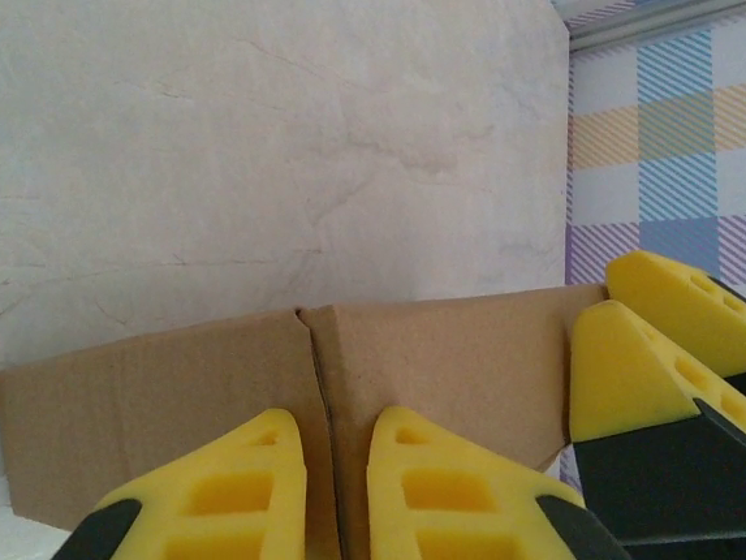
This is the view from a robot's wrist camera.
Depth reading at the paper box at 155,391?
Roughly 4.9 inches.

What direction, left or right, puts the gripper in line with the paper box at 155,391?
Easy: left.

